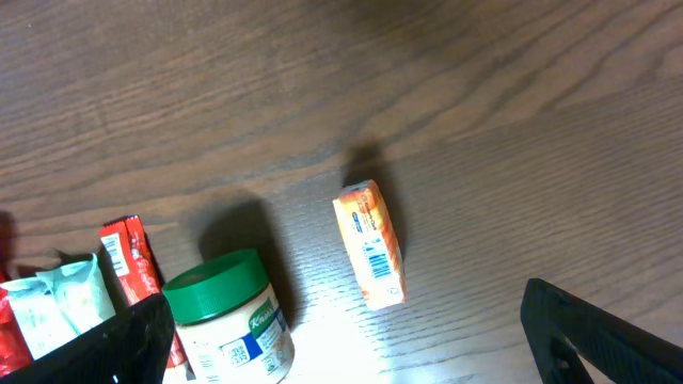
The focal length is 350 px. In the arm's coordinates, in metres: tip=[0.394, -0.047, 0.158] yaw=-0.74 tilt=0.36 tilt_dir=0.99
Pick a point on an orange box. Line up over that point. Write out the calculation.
Orange box: pixel (364, 220)
Going straight down, the gripper lands at: (350, 234)
Error right in the picture ≈ 0.008 m
Error up in the picture ≈ 0.009 m
Picture right, in the arm's axes = (cos(yaw), sin(yaw)) = (cos(-0.74), sin(-0.74)) = (0.738, -0.674)
Picture up, in the arm's axes = (-sin(yaw), cos(yaw)) = (0.674, 0.738)
Move = error right × picture right + error up × picture up = 0.008 × (0.738, -0.674) + 0.009 × (0.674, 0.738) = (0.012, 0.001) m
New position = tip + move = (0.394, -0.047) + (0.012, 0.001) = (0.406, -0.046) m
Distance to move = √(0.012² + 0.001²) = 0.012 m
Lined up to begin with (within 0.02 m)? 0.012 < 0.02, so yes
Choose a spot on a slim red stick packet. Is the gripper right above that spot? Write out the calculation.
Slim red stick packet: pixel (122, 234)
Going straight down, the gripper lands at: (350, 234)
Error right in the picture ≈ -0.180 m
Error up in the picture ≈ -0.012 m
Picture right, in the arm's axes = (cos(yaw), sin(yaw)) = (cos(-0.74), sin(-0.74)) = (0.738, -0.674)
Picture up, in the arm's axes = (-sin(yaw), cos(yaw)) = (0.674, 0.738)
Move = error right × picture right + error up × picture up = -0.180 × (0.738, -0.674) + (-0.012) × (0.674, 0.738) = (-0.141, 0.112) m
New position = tip + move = (0.394, -0.047) + (-0.141, 0.112) = (0.253, 0.065) m
Distance to move = √((-0.141)² + 0.112²) = 0.180 m
Lined up (within 0.02 m)? 0.180 ≥ 0.02, so no
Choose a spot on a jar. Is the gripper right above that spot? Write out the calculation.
Jar: pixel (231, 325)
Going straight down, the gripper lands at: (350, 234)
Error right in the picture ≈ -0.071 m
Error up in the picture ≈ -0.056 m
Picture right, in the arm's axes = (cos(yaw), sin(yaw)) = (cos(-0.74), sin(-0.74)) = (0.738, -0.674)
Picture up, in the arm's axes = (-sin(yaw), cos(yaw)) = (0.674, 0.738)
Move = error right × picture right + error up × picture up = -0.071 × (0.738, -0.674) + (-0.056) × (0.674, 0.738) = (-0.090, 0.007) m
New position = tip + move = (0.394, -0.047) + (-0.090, 0.007) = (0.304, -0.040) m
Distance to move = √((-0.090)² + 0.007²) = 0.090 m
Lined up (within 0.02 m)? 0.090 ≥ 0.02, so no
